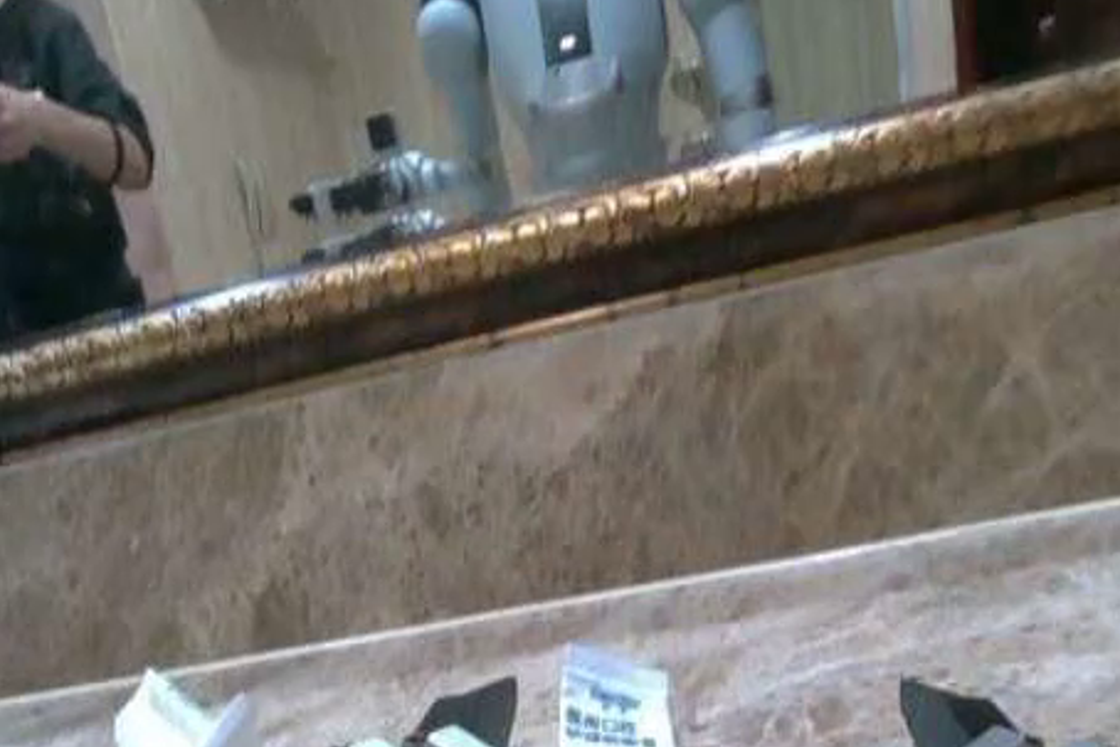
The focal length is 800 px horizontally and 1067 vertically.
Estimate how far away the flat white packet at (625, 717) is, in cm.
36.6
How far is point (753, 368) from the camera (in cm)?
45.0
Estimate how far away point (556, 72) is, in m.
1.197
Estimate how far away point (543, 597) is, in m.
0.494
